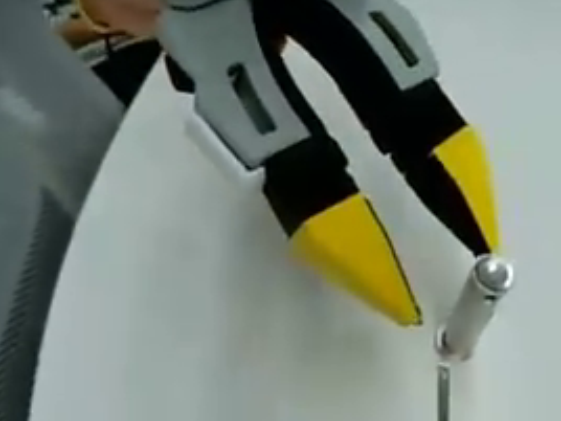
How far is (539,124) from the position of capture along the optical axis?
234mm

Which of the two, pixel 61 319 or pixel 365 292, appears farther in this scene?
pixel 61 319

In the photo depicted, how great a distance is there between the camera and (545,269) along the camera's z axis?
17.8 centimetres

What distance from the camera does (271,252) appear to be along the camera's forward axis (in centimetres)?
20.8

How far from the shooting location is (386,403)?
15.8cm

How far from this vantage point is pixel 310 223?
0.418ft

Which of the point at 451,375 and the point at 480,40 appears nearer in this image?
the point at 451,375

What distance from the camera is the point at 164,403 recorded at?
0.571 ft

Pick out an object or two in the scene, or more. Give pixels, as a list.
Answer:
- cotter (442, 419)

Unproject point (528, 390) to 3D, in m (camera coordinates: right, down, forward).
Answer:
(0.097, 0.073, 0.148)

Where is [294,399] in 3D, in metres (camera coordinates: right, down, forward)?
(0.002, 0.074, 0.166)

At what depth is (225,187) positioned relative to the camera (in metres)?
0.237

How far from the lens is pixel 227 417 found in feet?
0.545

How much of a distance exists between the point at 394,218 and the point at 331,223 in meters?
0.089

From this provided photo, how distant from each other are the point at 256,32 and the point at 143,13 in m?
0.066

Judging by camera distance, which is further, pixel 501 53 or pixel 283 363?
pixel 501 53

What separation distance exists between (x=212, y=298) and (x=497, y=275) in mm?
127

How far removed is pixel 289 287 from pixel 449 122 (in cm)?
9.8
